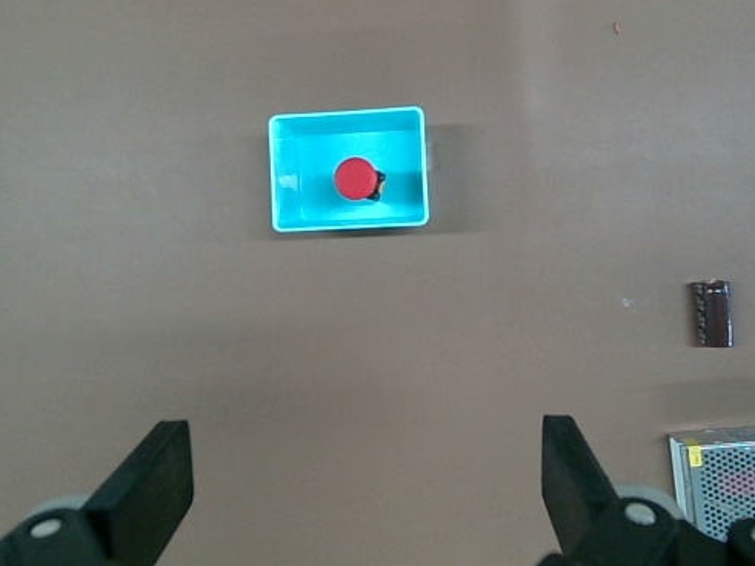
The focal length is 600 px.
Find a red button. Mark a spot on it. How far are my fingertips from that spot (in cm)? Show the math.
Where the fingertips would meet: at (370, 432), depth ≈ 16.4 cm
Red button: at (357, 177), depth ≈ 53.2 cm
Forward = object depth − fingertip depth = 53.2 − 16.4 = 36.8 cm
Right of the fingertips ≈ -3.4 cm
Down from the fingertips ≈ -8.8 cm
Total distance = √(forward² + right² + down²) = √(36.8² + (-3.4)² + (-8.8)²) = 38.0 cm
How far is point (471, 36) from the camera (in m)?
0.61
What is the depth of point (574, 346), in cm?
59.2
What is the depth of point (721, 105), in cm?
58.8
